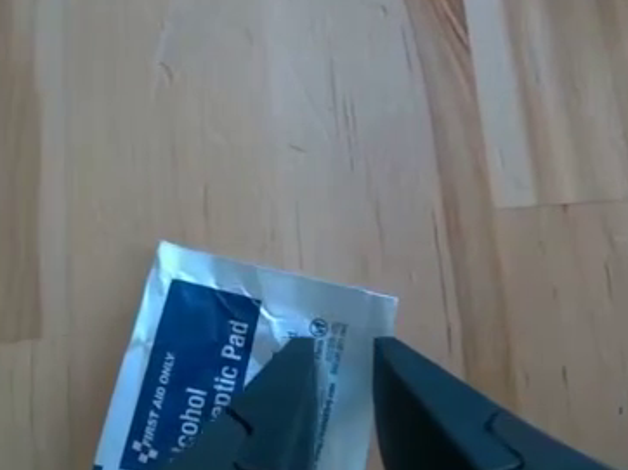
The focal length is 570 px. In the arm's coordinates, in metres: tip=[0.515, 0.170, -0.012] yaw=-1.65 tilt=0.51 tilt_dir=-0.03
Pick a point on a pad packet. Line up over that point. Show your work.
Pad packet: pixel (195, 354)
Going straight down, the gripper lands at: (345, 360)
Error right in the picture ≈ -0.026 m
Error up in the picture ≈ 0.001 m
Picture right, in the arm's axes = (cos(yaw), sin(yaw)) = (cos(-1.65), sin(-1.65)) = (-0.079, -0.997)
Picture up, in the arm's axes = (-sin(yaw), cos(yaw)) = (0.997, -0.079)
Move = error right × picture right + error up × picture up = -0.026 × (-0.079, -0.997) + 0.001 × (0.997, -0.079) = (0.003, 0.026) m
Goal = tip + move = (0.515, 0.170) + (0.003, 0.026) = (0.518, 0.196) m
Distance to move = √(0.003² + 0.026²) = 0.026 m
Already lined up (within 0.02 m)? 0.026 ≥ 0.02, so no
